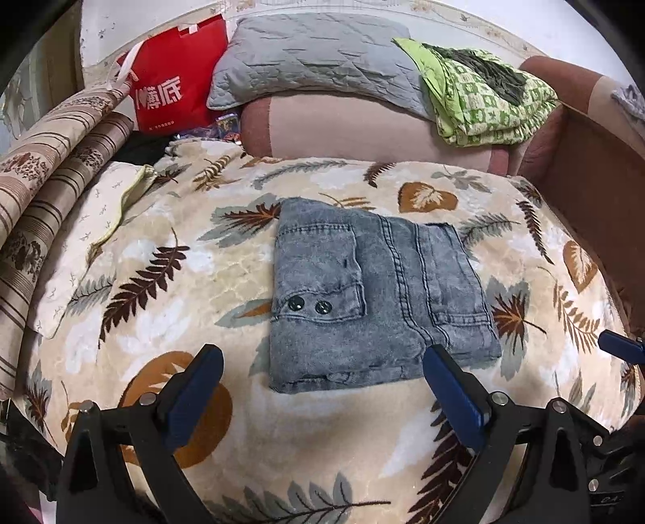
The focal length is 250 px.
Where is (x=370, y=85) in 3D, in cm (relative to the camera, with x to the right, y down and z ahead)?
(11.9, -46.8, 46.2)

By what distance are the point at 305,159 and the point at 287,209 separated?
328 millimetres

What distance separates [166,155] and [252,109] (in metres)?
0.291

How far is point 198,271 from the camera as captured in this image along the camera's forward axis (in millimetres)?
288

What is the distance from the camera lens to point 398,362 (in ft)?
0.573

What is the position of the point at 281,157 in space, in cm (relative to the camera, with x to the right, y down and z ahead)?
(-10.5, -31.4, 59.1)

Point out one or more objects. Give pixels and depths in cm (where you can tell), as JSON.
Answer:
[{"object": "grey quilted pillow", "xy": [319, 61]}, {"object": "pink bolster", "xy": [363, 129], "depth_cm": 53.7}, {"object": "folded green patterned blanket", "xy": [488, 97], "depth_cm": 37.7}, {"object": "leaf-print blanket", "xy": [161, 323], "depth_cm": 23.5}, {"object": "red shopping bag", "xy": [173, 97], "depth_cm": 42.2}, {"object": "grey denim pants", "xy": [375, 298], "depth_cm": 21.4}]

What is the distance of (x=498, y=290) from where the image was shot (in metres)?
0.273

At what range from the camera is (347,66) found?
426 millimetres

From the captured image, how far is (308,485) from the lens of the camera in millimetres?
142

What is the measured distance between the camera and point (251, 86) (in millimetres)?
475

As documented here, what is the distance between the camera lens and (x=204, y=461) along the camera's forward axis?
0.145 meters

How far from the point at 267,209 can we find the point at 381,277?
0.237 metres

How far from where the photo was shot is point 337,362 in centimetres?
17.0

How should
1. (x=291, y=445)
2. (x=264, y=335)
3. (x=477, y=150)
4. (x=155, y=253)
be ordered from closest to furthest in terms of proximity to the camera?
(x=291, y=445) → (x=264, y=335) → (x=155, y=253) → (x=477, y=150)

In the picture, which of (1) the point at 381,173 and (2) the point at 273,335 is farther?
(1) the point at 381,173

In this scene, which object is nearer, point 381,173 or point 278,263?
point 278,263

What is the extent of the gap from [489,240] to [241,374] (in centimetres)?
39.9
